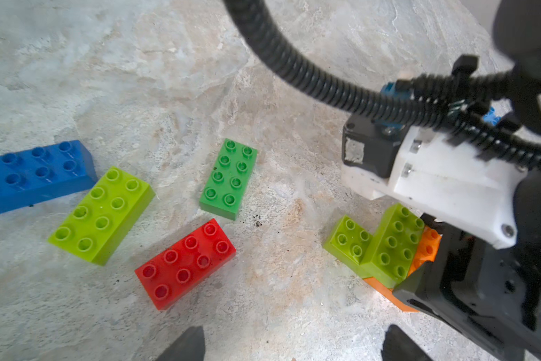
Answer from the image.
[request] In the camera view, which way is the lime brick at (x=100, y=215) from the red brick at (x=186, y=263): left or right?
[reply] Left
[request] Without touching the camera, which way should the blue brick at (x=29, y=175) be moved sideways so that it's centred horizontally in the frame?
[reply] Right
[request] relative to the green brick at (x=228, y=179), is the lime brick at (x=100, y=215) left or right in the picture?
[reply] Left
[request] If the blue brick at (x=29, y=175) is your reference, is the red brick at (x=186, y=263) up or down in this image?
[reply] Down
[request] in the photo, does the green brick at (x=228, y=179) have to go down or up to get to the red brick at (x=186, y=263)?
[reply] Down
